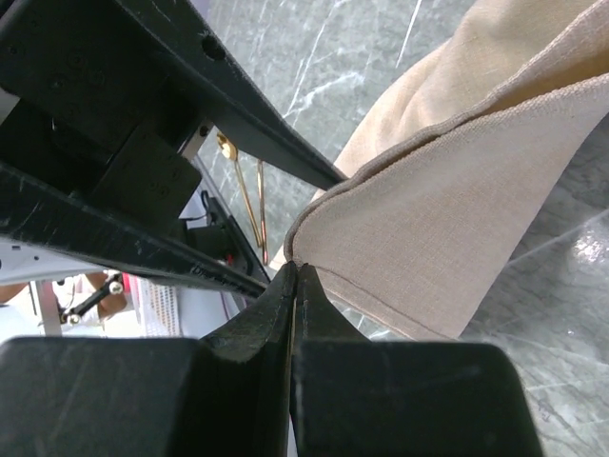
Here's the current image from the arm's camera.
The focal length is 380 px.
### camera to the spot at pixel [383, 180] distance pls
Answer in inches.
5.2

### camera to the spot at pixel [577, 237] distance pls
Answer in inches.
8.1

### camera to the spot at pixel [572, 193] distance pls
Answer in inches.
8.1

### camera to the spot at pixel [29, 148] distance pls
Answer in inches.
5.1

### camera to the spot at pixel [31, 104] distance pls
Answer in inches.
4.8

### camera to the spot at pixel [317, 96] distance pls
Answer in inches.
15.8

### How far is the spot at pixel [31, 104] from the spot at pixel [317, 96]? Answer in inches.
12.3

